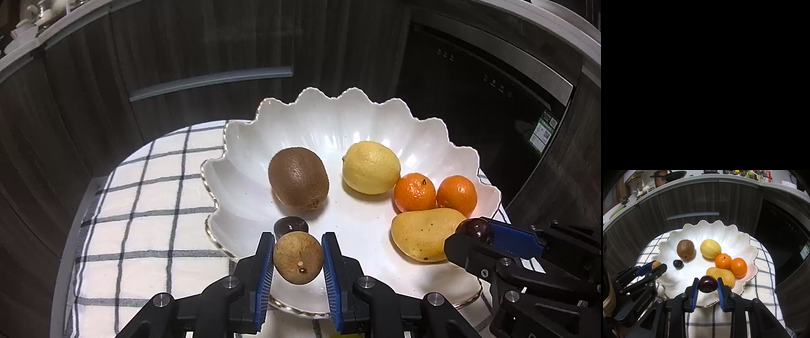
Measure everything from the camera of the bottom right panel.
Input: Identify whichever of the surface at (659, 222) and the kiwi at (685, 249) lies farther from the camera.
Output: The surface at (659, 222) is farther.
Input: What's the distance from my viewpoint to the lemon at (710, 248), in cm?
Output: Close to 21.0 centimetres.
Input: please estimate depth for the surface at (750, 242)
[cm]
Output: Depth: 29.1 centimetres.
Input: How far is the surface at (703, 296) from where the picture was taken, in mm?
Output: Close to 167 millimetres.
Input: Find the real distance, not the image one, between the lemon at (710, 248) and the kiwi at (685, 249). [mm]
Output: Best guess: 72 millimetres.
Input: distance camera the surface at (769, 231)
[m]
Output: Maybe 0.458 metres.
